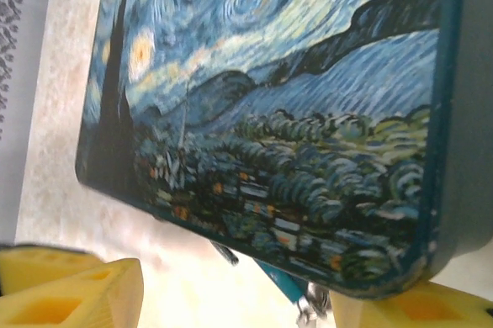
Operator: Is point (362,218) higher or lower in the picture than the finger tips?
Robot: Higher
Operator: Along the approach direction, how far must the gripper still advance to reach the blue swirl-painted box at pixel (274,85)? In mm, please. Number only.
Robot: 10
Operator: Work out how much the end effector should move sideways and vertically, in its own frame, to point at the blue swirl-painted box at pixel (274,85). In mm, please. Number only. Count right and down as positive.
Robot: [9, -52]
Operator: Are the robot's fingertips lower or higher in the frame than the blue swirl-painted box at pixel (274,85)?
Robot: Lower
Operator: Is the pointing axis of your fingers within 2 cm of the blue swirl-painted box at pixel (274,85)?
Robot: No
